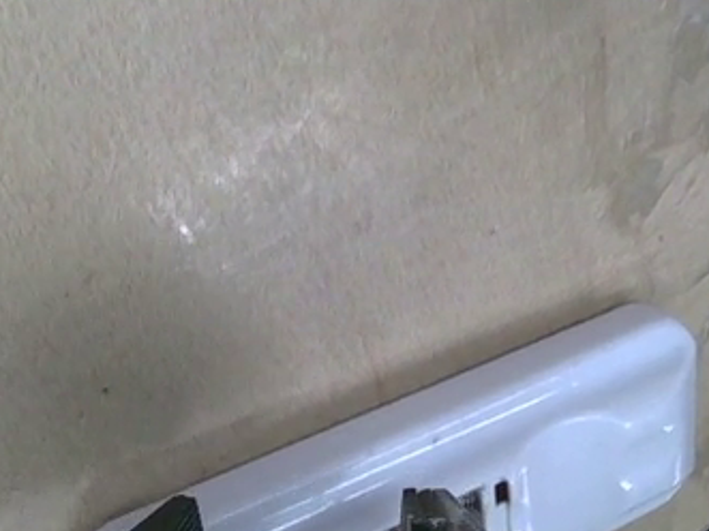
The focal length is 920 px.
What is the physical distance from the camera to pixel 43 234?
0.464ft

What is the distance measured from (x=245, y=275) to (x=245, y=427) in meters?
0.029

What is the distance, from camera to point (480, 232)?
0.179 meters

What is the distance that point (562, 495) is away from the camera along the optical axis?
18.0 cm

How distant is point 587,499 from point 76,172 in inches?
4.64

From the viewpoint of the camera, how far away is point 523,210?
0.182 m

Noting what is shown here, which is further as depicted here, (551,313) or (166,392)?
(551,313)

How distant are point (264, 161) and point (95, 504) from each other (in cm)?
6.6

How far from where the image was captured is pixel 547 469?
6.94 inches

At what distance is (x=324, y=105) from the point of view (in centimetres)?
15.7

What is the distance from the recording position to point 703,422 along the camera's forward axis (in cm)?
22.8

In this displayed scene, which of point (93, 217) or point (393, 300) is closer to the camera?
point (93, 217)

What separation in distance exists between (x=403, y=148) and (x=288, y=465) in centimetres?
6.0

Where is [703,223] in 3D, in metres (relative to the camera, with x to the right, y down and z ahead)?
(0.078, -0.009, 0.207)

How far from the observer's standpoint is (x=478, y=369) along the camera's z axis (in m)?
0.183

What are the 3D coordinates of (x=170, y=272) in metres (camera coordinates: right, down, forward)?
(-0.030, 0.001, 0.152)

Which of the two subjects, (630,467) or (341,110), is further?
(630,467)

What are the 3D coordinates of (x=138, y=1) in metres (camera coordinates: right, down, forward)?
(-0.032, -0.038, 0.139)

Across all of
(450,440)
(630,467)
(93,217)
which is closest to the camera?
(93,217)

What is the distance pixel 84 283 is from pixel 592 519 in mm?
113

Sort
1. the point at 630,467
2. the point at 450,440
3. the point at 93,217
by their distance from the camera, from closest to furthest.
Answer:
the point at 93,217 → the point at 450,440 → the point at 630,467

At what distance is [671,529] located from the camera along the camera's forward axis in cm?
23.5

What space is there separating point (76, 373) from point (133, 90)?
0.151 ft
